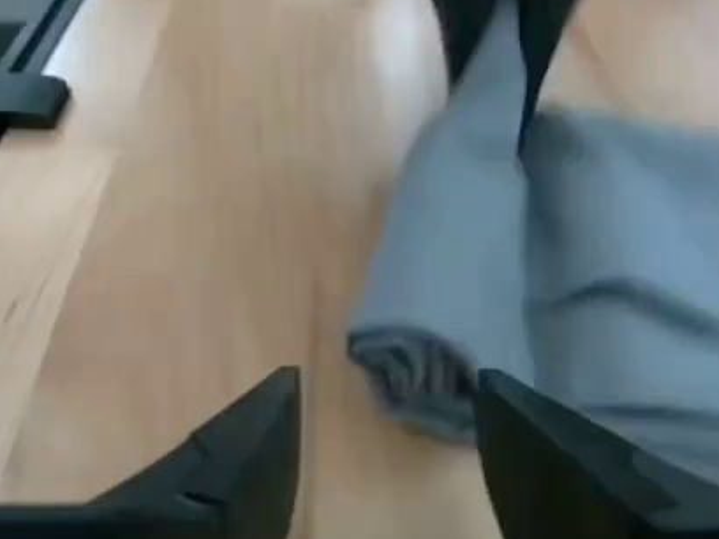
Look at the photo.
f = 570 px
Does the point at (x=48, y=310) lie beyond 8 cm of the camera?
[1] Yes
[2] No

1

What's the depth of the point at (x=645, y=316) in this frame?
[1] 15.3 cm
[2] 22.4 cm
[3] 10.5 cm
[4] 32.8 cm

1

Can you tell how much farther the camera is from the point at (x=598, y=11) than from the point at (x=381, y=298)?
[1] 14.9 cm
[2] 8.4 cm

1

